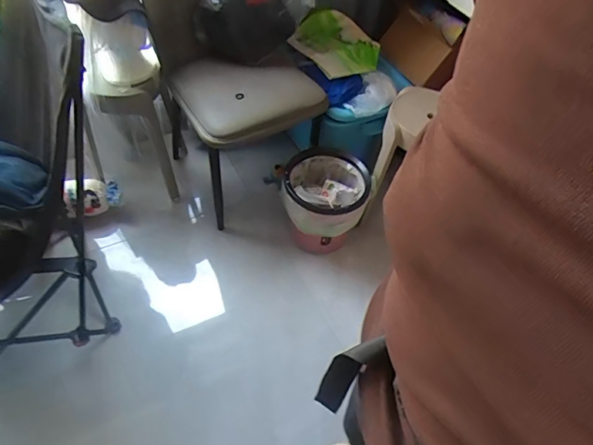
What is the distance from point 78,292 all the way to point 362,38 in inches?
48.82

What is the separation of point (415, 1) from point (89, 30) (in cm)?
104.1

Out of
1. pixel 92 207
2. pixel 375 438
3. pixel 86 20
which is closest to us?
pixel 375 438

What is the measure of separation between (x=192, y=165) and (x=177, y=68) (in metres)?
0.471

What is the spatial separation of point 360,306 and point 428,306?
3.823ft

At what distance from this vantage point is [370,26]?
5.622 ft

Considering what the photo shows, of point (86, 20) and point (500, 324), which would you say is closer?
point (500, 324)

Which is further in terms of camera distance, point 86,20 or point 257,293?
point 257,293

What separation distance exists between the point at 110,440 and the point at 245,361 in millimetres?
422

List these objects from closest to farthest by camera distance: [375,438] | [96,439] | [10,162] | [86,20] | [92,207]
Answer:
[375,438], [10,162], [86,20], [96,439], [92,207]

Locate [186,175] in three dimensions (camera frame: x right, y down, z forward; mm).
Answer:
(-430, -186, 1700)

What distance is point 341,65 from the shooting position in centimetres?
146.7

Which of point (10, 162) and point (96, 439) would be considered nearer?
point (10, 162)

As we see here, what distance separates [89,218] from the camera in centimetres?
142.3

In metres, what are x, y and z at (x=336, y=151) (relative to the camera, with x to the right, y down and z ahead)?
(0.133, -0.234, 1.425)

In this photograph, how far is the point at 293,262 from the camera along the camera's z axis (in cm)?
148.6

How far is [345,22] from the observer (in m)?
1.558

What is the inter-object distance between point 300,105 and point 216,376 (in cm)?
87.1

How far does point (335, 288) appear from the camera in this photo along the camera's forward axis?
4.728 ft

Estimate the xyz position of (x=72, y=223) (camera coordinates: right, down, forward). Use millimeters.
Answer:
(-745, 4, 1445)

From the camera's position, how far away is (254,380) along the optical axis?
4.316ft

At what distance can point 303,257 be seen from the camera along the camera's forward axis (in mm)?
1494

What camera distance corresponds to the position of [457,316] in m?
0.235
